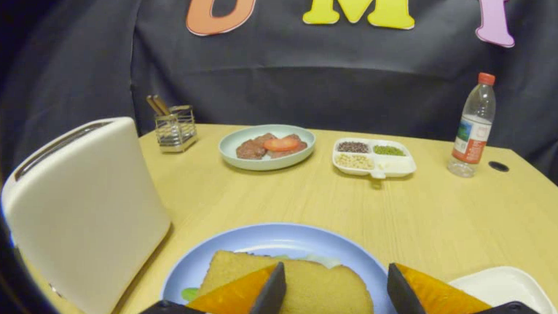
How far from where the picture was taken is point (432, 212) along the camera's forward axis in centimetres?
26.8

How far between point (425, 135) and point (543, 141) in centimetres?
52.2

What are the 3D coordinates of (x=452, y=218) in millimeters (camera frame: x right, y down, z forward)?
(231, 99, 245)

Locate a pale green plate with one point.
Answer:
(238, 157)

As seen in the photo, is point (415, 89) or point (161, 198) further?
point (415, 89)

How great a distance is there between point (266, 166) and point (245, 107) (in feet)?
1.396

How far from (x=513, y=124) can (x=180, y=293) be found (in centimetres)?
99.9

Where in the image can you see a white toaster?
[85, 220]

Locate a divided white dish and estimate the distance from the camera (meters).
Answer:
(398, 167), 0.381 meters

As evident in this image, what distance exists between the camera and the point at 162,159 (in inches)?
20.19

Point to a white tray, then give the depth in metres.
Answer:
(508, 284), 0.109 metres

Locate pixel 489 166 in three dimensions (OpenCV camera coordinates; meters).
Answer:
(0.477, 0.021, 0.381)

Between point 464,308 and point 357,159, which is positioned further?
point 357,159

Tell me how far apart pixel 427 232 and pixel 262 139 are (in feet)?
1.292

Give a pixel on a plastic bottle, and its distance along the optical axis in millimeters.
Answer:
[473, 124], 306 millimeters

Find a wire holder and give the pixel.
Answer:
[175, 127]

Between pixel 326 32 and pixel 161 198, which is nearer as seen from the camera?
pixel 161 198

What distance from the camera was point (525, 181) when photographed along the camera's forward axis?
294mm

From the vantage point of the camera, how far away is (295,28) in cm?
63.7

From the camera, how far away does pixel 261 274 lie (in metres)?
0.130

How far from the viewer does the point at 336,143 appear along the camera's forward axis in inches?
19.86

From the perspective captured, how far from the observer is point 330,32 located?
61.8cm

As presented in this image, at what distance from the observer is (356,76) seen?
64.6cm
